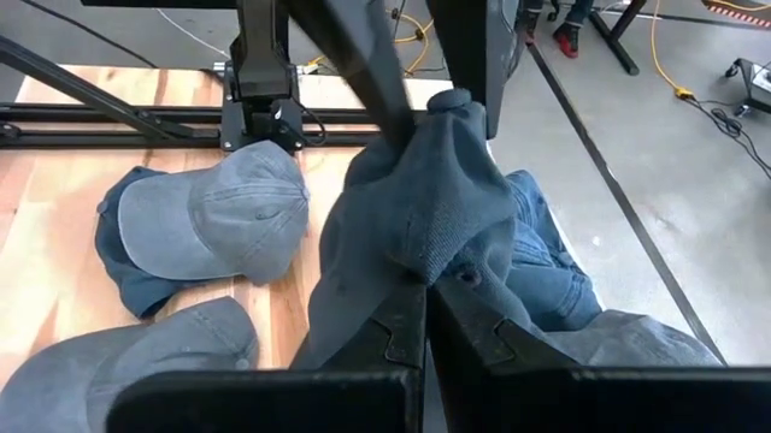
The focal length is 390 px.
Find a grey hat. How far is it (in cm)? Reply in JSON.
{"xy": [212, 221], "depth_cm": 47.3}
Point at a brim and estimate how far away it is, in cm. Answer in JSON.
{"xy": [166, 250], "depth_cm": 46.4}
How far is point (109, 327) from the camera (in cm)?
44.9
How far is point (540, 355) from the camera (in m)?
0.06
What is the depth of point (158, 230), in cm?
46.3
